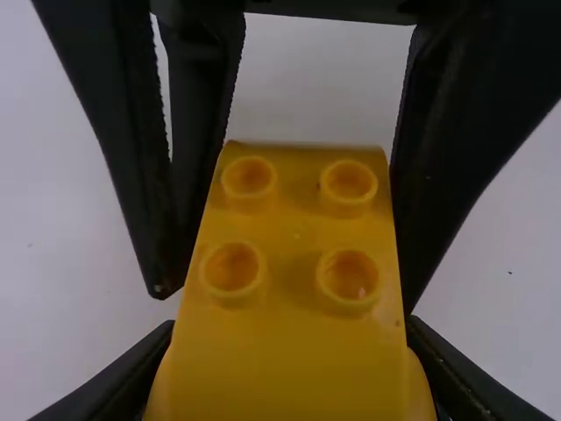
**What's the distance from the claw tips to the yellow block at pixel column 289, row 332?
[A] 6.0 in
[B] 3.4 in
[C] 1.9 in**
[C] 1.9 in

